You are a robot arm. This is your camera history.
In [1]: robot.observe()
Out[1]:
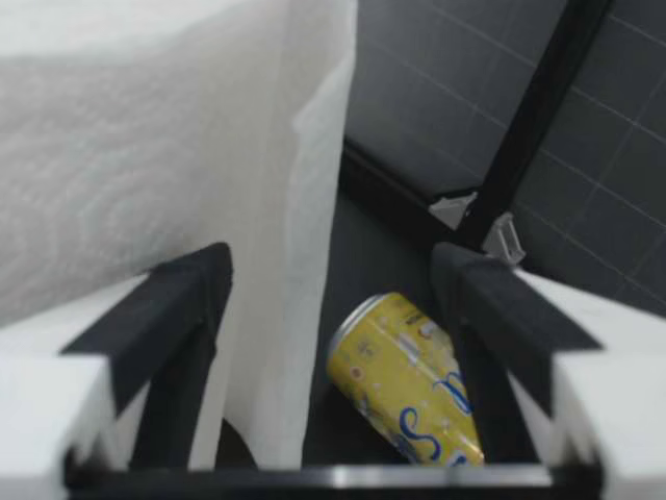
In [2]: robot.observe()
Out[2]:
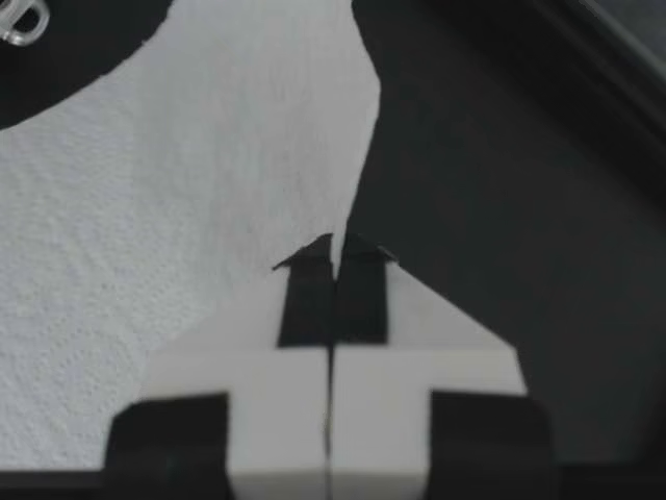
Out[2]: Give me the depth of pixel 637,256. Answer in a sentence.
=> Pixel 637,256 sits 0.301m from the camera.
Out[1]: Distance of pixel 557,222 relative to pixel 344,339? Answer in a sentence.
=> Pixel 344,339 and pixel 557,222 sit about 0.211m from each other.
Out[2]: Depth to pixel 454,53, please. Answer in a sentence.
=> The camera sees pixel 454,53 at a depth of 0.294m.
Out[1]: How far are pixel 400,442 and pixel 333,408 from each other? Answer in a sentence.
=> Pixel 400,442 and pixel 333,408 sit about 0.051m from each other.
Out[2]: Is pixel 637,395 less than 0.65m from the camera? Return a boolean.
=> True
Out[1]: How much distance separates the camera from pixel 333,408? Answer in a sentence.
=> Pixel 333,408 lies at roughly 0.403m from the camera.
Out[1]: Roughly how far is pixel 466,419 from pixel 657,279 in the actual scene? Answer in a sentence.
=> The direct distance between pixel 466,419 and pixel 657,279 works out to 0.200m.
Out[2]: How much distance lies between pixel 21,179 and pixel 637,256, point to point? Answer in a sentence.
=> Pixel 21,179 and pixel 637,256 are 0.256m apart.
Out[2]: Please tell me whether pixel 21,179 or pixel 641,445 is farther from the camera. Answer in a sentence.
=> Checking pixel 21,179 against pixel 641,445, the farther from the camera turns out to be pixel 641,445.
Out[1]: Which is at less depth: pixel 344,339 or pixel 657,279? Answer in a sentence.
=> Of pixel 344,339 and pixel 657,279, the lower depth value goes to pixel 344,339.
